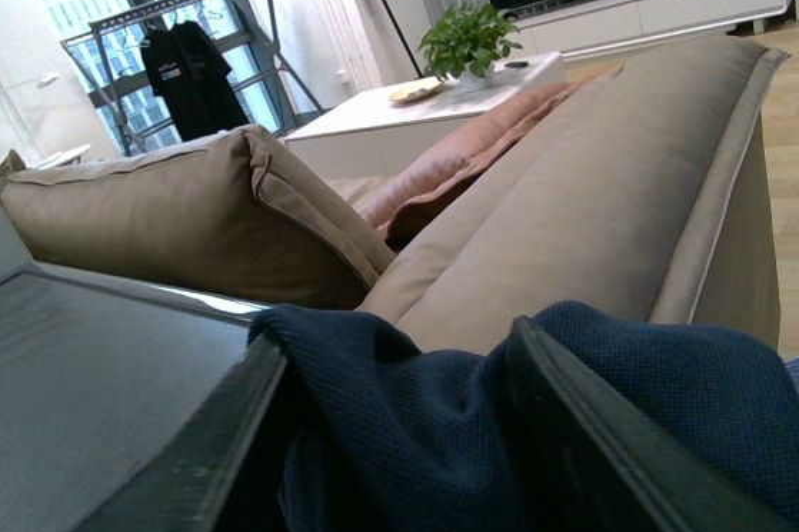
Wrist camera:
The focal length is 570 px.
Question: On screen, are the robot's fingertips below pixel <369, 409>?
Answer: no

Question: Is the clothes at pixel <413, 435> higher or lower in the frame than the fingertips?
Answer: lower

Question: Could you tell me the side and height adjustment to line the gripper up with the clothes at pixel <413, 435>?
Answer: right by 0.001 m, down by 0.004 m

